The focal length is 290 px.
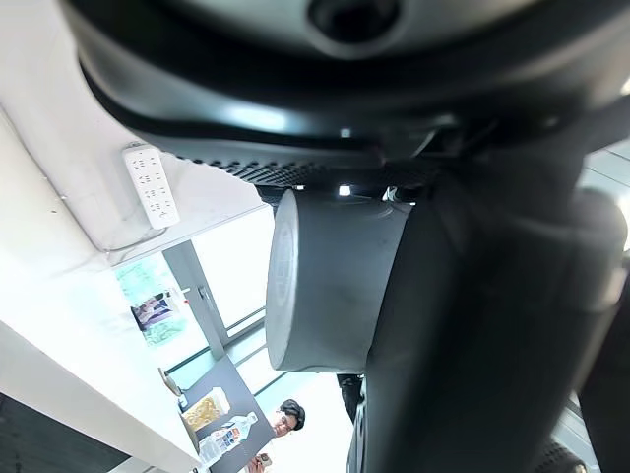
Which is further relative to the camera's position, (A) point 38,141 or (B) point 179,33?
(A) point 38,141

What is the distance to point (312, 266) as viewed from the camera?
0.257 ft

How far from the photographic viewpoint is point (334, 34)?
0.041 meters

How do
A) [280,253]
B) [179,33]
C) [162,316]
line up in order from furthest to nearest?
[162,316]
[280,253]
[179,33]

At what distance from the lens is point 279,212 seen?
0.325 feet

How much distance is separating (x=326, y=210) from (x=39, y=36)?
2.443 feet

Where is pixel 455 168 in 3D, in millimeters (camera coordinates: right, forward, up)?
(23, 53, 15)

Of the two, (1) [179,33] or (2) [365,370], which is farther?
(2) [365,370]

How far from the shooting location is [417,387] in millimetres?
57

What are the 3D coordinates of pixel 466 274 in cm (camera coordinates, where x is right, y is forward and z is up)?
(2.3, 4.9, -0.4)

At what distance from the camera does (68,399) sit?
267mm

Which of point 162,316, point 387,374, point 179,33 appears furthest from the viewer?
point 162,316

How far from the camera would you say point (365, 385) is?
0.080m

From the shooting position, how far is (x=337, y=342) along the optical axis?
0.081m

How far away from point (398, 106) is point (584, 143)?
30 mm

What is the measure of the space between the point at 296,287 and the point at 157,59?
0.053 meters

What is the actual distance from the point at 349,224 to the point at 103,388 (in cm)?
37.2

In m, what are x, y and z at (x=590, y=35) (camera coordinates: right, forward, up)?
(0.033, 0.037, 0.027)

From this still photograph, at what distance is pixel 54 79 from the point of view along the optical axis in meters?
0.544

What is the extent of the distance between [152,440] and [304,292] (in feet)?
1.572

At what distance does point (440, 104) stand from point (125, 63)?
0.048 m

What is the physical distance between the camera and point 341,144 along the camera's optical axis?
5.3 centimetres

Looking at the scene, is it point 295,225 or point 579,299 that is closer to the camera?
point 579,299
